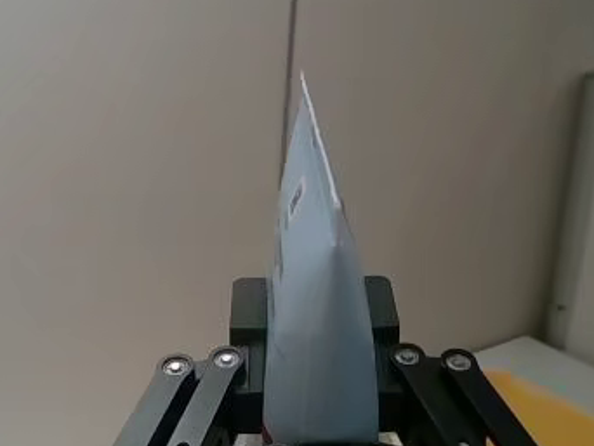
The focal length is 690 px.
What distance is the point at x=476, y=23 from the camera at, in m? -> I'd say 0.742 meters.
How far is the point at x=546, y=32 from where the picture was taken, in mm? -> 822 millimeters from the camera.
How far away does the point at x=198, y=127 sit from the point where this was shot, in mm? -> Around 563 millimeters.
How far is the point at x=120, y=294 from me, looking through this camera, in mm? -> I'd say 558 millimeters.
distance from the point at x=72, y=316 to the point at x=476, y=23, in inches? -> Straight line: 20.3 inches.
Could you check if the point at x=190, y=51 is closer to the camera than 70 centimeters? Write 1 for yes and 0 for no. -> 1
